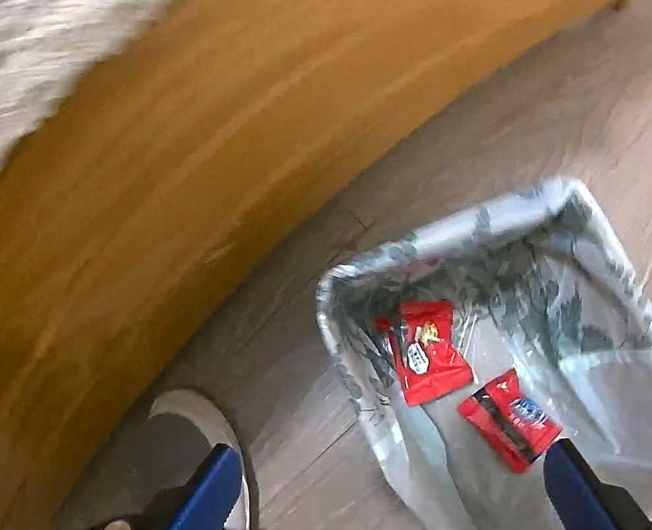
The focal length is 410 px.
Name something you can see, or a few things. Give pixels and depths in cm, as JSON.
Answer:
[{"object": "shoe", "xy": [198, 422], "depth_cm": 34.3}]

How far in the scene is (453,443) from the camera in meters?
0.305

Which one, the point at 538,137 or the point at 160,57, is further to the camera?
the point at 538,137

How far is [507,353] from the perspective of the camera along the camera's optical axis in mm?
320

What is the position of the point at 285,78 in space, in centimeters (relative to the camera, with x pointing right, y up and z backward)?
(-2.0, 8.0, -16.0)

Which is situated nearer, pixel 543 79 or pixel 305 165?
pixel 305 165

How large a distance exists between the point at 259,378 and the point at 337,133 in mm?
240

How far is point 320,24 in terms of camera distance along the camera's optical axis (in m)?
0.143

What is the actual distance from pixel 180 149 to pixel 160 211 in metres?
0.035

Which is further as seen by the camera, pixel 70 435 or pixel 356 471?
pixel 356 471

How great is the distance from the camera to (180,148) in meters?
0.149

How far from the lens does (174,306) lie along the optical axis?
0.267 m

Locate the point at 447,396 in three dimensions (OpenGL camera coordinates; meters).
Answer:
(0.101, -0.109, -0.316)

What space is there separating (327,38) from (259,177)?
9.0 cm

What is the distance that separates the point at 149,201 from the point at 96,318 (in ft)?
0.254

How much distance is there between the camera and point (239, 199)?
0.730 feet

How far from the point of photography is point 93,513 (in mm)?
363

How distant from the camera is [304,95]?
183mm
